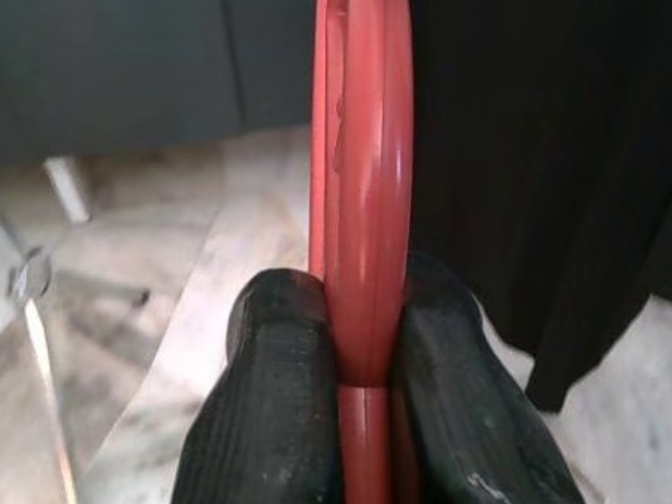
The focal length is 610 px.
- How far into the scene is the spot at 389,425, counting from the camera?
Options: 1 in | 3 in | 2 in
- 3 in
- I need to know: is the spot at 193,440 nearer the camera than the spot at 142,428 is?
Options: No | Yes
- Yes
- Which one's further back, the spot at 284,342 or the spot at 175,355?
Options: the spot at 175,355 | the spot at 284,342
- the spot at 175,355
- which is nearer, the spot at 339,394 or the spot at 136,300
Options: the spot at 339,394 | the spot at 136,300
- the spot at 339,394
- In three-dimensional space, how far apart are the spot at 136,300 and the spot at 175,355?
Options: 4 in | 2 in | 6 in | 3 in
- 6 in
